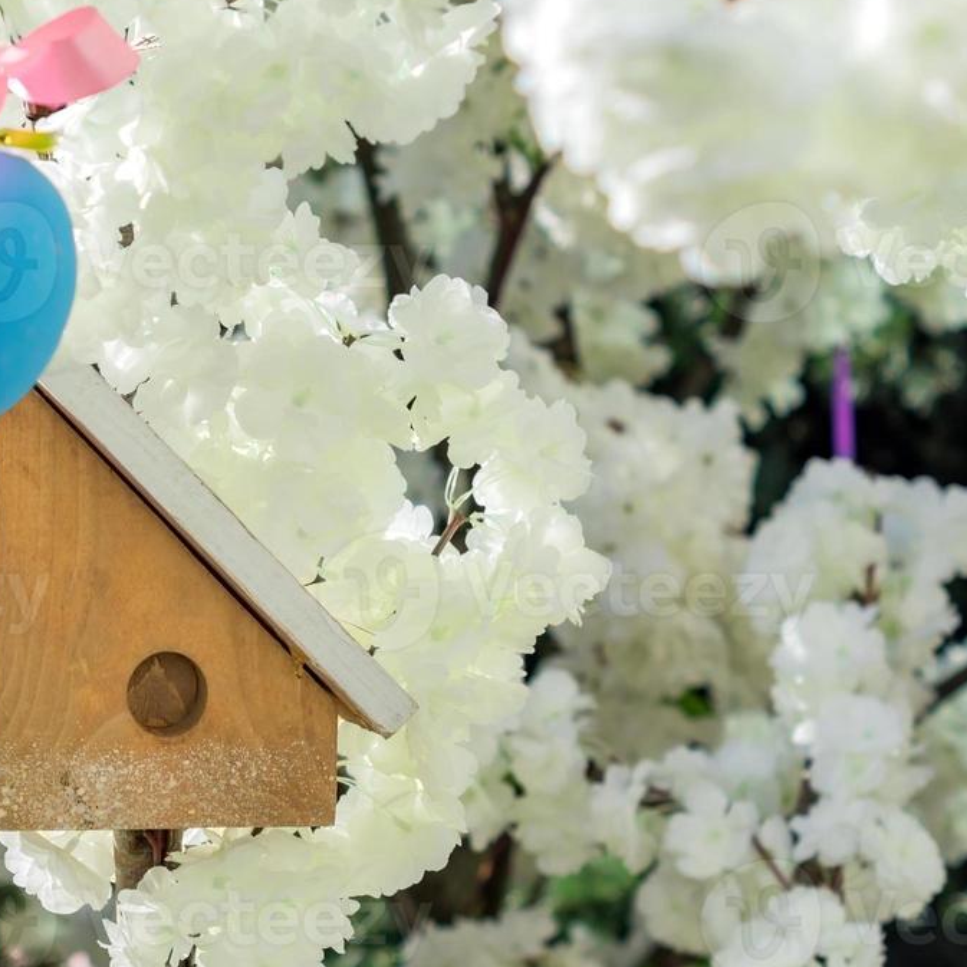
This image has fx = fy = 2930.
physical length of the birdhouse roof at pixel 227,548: 17.4 cm
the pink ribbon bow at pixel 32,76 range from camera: 93.0 cm
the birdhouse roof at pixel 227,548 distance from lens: 101.5 cm
